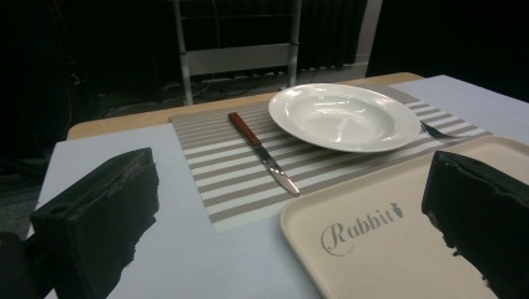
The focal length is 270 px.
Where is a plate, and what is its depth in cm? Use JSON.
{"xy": [344, 117], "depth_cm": 43.9}
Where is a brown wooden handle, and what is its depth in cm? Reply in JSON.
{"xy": [237, 122], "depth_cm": 41.1}
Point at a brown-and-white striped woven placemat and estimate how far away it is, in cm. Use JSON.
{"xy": [245, 197], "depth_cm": 29.3}
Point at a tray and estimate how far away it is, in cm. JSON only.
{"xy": [393, 262], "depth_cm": 22.8}
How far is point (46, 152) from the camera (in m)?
1.254
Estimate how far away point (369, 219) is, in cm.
26.7
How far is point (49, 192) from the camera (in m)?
0.290
